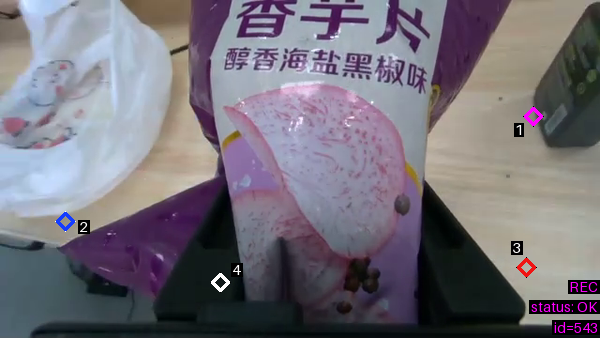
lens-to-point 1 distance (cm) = 30
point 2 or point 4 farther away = point 2
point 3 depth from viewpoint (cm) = 24
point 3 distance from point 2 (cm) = 47
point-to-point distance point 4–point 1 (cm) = 35
